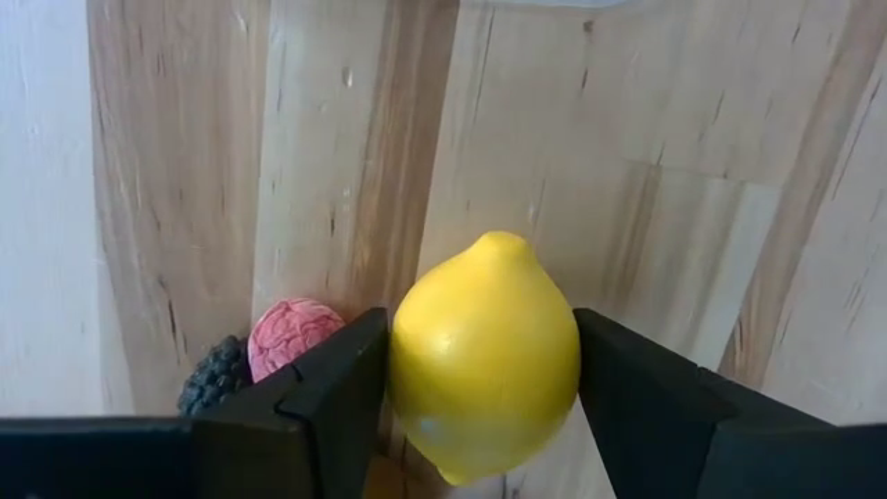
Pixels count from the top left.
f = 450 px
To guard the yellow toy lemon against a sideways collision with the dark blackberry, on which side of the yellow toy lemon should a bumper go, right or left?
Left
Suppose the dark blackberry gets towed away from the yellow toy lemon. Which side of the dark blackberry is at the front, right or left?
Left
